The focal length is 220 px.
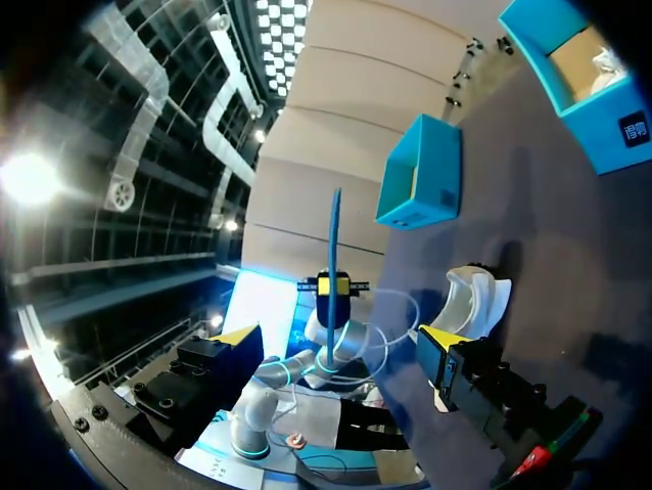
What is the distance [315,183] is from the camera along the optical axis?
1961 millimetres

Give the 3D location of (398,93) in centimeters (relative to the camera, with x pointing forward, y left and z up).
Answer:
(187.6, -76.9, 170.4)

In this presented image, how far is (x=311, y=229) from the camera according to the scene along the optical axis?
2.07 meters

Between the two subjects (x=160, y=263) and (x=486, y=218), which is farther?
(x=160, y=263)

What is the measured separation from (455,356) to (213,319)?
7344 mm

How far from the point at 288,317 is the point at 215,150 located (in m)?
4.81

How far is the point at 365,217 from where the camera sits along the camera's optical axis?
2020 millimetres

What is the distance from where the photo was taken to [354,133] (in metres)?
2.04

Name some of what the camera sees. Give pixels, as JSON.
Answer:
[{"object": "insole", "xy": [335, 245]}]

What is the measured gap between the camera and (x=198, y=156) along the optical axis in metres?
4.39

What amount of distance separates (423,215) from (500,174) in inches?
10.61

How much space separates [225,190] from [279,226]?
4.71 m

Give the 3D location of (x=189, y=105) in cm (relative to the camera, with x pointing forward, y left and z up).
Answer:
(319.9, 297.7, 297.2)

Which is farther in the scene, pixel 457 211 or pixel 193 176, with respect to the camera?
pixel 193 176

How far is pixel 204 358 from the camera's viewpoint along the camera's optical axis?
2.57 inches

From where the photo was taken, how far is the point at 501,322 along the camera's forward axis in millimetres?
269

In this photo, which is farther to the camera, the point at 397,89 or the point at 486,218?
the point at 397,89

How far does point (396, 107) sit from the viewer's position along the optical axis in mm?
1976
